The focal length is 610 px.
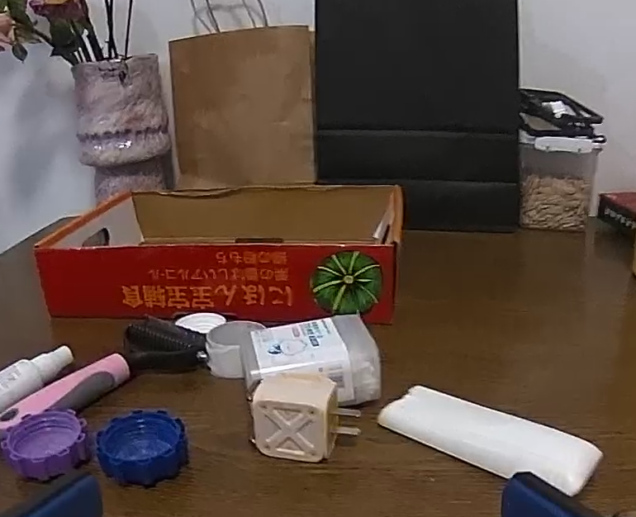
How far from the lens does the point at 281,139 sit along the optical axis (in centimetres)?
80.8

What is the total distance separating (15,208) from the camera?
980 mm

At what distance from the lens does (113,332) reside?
50.8cm

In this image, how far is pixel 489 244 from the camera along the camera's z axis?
0.706 m

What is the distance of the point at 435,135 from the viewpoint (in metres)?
0.741

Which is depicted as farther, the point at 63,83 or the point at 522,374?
the point at 63,83

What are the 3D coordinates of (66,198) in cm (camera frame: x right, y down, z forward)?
(-41.6, -10.7, 96.1)

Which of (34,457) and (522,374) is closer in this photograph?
(34,457)

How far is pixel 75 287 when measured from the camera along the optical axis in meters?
0.529

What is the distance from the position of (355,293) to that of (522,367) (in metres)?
0.147

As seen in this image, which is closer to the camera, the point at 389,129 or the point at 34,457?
the point at 34,457

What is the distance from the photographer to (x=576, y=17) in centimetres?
76.8

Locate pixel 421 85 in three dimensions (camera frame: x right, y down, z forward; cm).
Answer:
(12.6, -21.4, 72.6)

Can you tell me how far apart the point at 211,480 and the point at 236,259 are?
0.707 ft

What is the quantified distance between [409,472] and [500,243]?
445 mm

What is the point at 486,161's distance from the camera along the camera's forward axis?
0.739 m

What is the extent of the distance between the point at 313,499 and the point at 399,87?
554 millimetres
